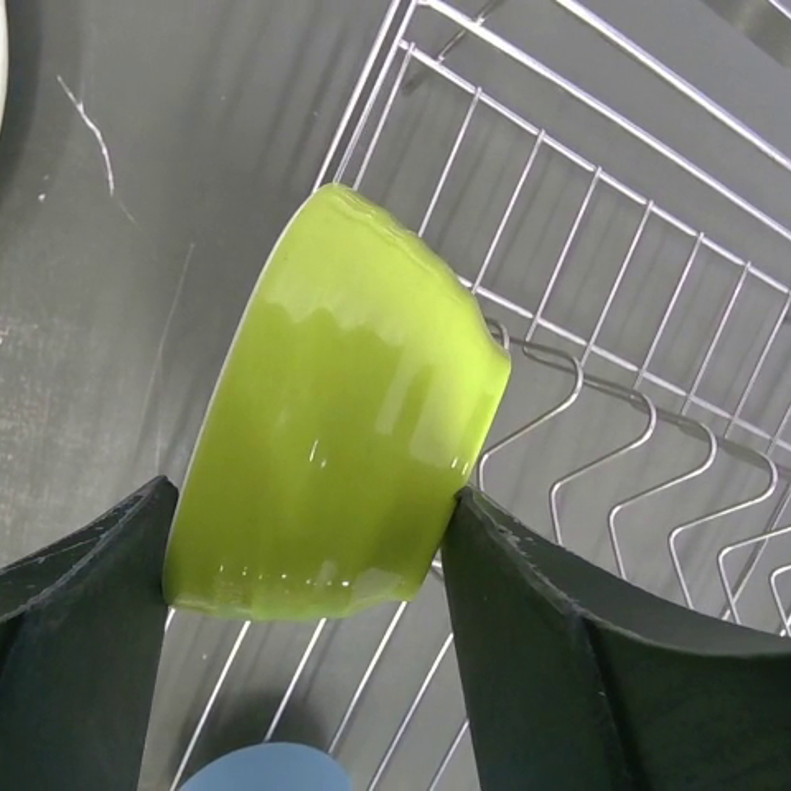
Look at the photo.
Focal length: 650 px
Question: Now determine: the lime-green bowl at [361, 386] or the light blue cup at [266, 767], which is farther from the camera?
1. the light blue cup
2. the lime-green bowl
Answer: 1

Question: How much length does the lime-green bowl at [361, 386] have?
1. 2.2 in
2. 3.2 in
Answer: 2

